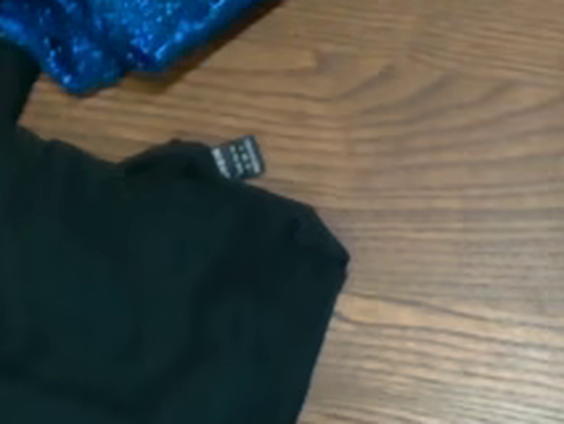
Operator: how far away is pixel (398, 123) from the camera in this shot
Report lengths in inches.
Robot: The camera is 16.9 in from pixel (398, 123).
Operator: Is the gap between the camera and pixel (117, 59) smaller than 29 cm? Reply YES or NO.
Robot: NO
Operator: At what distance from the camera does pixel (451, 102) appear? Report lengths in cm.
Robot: It's about 43.0 cm away.
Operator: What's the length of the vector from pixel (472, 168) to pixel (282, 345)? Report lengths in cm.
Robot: Close to 12.6 cm.
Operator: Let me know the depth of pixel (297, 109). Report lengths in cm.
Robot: Roughly 43.6 cm from the viewpoint.
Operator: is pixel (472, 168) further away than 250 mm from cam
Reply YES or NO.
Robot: YES
